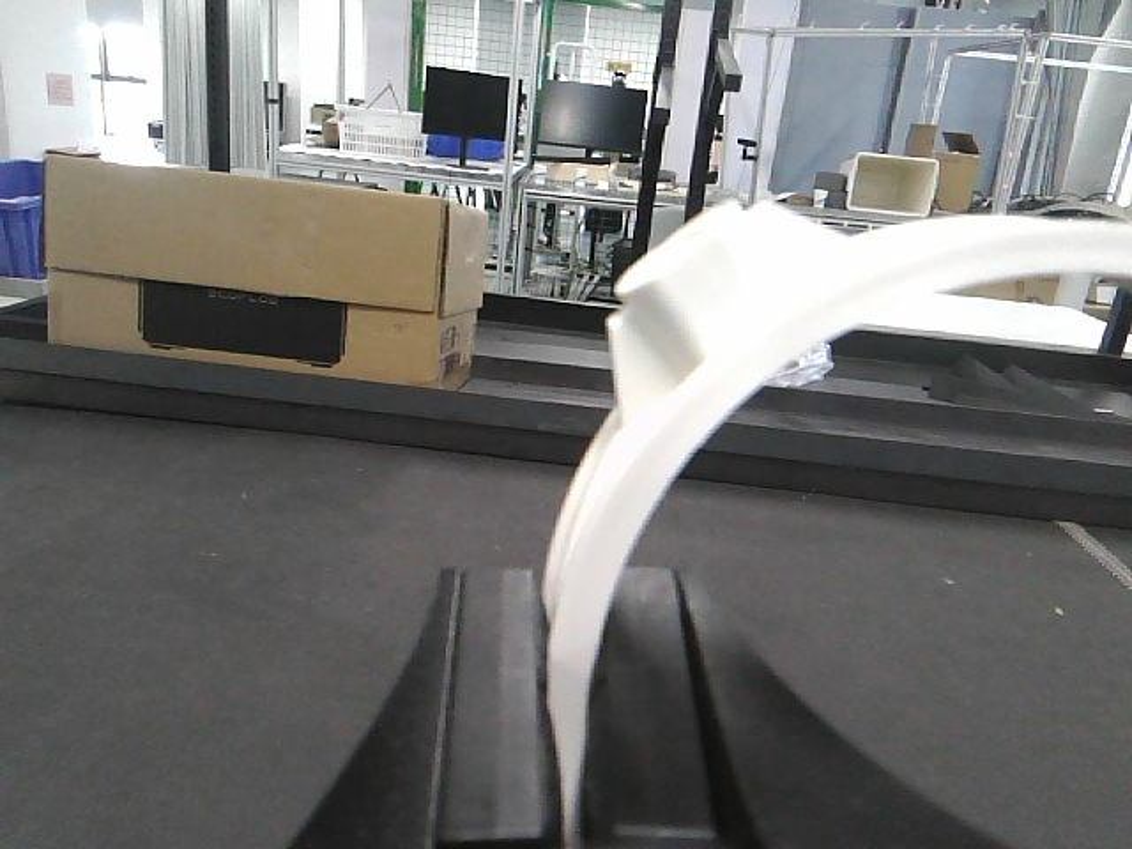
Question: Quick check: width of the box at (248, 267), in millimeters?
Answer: I'd estimate 217 millimeters.

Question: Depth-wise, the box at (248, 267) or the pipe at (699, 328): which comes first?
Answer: The pipe is nearer.

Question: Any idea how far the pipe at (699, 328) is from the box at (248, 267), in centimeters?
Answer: It comes to 98.1 centimeters.

